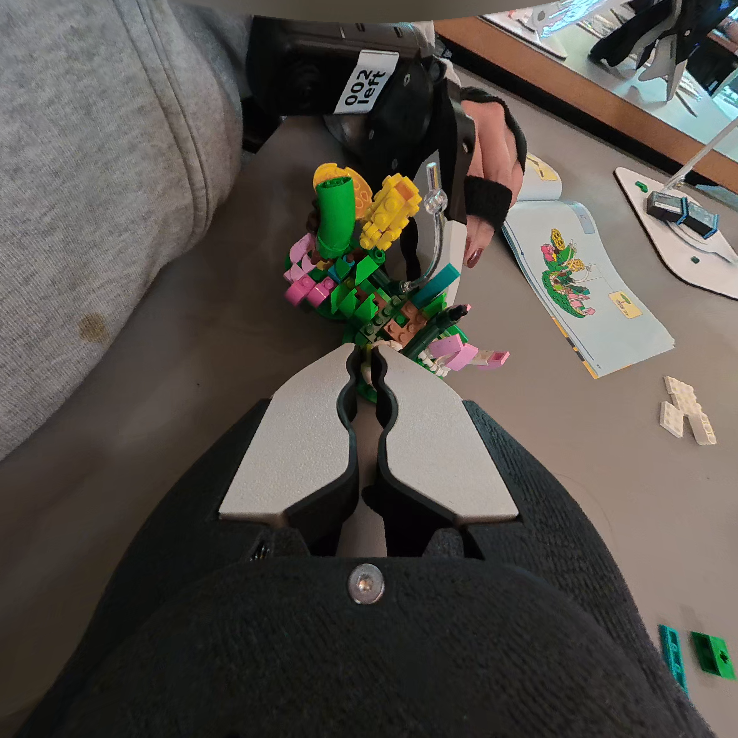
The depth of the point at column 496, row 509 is 65 millimetres.
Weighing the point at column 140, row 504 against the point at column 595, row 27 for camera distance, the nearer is the point at column 140, row 504.
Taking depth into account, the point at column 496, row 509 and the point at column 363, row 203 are 123 millimetres apart.
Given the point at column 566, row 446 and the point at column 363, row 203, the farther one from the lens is the point at column 566, row 446.
